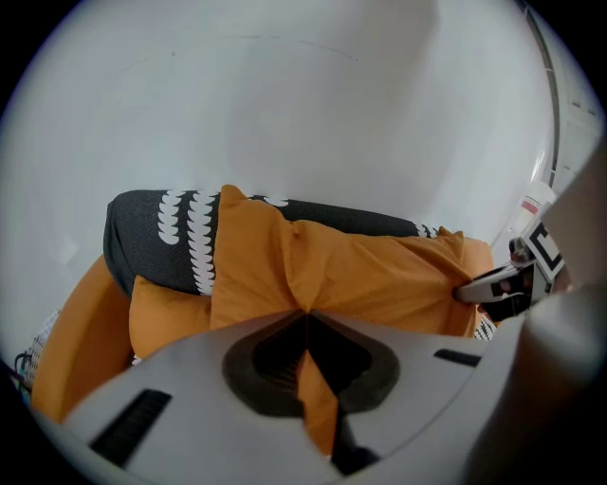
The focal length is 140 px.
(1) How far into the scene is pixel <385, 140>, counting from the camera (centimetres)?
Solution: about 20.8 centimetres
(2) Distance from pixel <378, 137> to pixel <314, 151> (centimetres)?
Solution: about 12.3 centimetres
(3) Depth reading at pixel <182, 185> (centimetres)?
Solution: about 20.1 centimetres
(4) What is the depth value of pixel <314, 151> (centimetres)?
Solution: about 21.1 centimetres
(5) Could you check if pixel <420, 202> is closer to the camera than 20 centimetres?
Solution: no
